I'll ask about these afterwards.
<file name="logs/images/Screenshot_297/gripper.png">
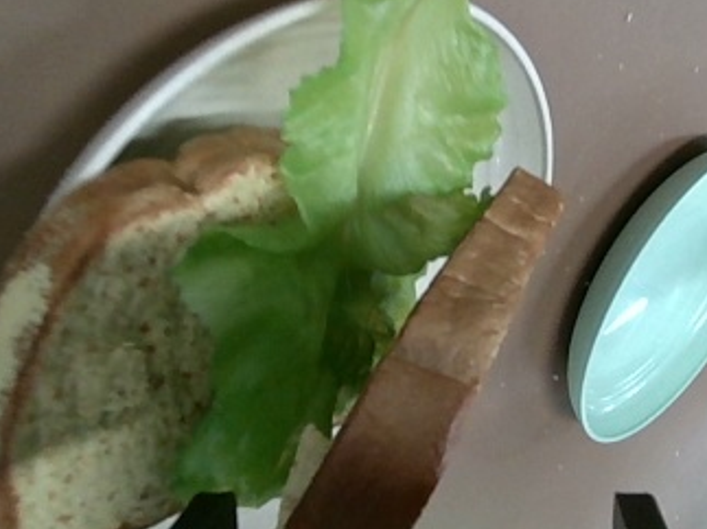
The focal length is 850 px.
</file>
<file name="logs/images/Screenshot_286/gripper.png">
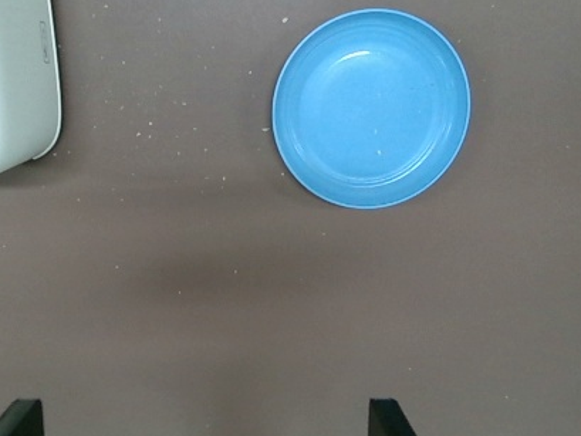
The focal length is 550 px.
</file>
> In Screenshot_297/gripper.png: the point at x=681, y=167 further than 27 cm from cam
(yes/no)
yes
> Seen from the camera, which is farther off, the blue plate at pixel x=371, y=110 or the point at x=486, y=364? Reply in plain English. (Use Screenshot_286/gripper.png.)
Of the blue plate at pixel x=371, y=110 and the point at x=486, y=364, the one farther from the camera is the point at x=486, y=364.
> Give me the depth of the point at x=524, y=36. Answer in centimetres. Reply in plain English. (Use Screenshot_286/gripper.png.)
In camera coordinates, the point at x=524, y=36 has a depth of 57 cm.
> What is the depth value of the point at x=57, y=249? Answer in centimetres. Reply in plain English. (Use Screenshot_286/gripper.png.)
From where the picture was taken, the point at x=57, y=249 is about 59 cm away.
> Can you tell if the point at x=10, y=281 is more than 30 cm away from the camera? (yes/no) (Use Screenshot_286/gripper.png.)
yes
